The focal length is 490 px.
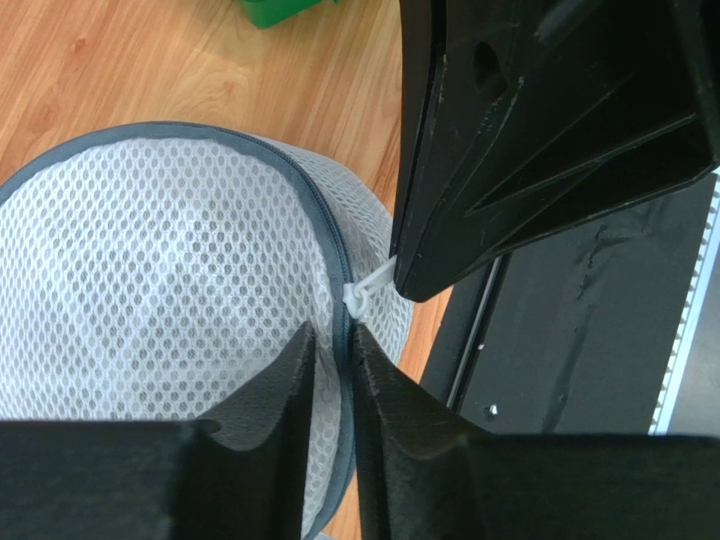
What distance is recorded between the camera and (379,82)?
11.94 inches

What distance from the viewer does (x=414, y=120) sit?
4.25 inches

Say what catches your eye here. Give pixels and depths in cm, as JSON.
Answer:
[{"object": "laundry bag", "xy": [142, 292], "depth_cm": 14.6}]

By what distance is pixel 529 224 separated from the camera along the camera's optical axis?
0.422 ft

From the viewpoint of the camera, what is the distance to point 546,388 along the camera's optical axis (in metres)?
0.297

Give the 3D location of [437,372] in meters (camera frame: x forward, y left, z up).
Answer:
(0.292, -0.046, -0.061)

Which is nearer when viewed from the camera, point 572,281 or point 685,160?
point 685,160

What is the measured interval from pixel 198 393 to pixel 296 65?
222mm

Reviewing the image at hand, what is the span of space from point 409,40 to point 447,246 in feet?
0.160

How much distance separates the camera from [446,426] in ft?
0.252

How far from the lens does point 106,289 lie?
0.480ft

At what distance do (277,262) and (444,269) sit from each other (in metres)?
0.049

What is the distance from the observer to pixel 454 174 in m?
0.098

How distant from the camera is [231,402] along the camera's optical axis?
87 mm

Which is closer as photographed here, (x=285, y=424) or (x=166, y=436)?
(x=166, y=436)

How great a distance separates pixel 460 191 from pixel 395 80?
22.5cm

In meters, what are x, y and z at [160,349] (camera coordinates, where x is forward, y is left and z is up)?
(0.145, 0.061, -0.024)

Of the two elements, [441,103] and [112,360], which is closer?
[441,103]
